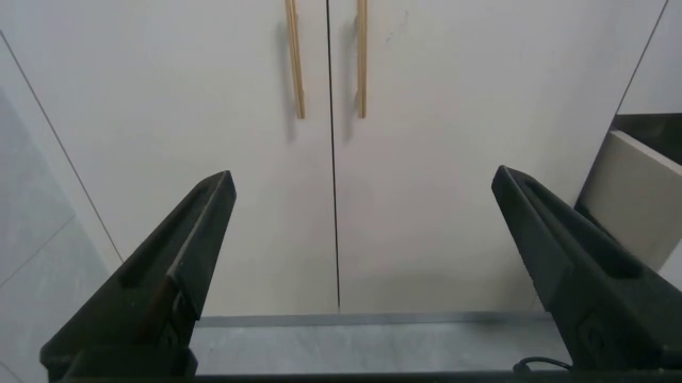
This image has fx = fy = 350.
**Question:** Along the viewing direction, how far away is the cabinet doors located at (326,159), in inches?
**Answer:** 19.6 in

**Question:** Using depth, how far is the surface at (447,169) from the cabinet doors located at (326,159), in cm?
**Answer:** 17.7 cm

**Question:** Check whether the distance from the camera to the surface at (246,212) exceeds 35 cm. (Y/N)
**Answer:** Y

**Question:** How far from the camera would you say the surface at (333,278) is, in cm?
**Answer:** 63.9 cm

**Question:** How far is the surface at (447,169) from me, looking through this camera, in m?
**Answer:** 0.510 m

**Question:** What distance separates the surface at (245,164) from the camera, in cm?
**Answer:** 50.2 cm

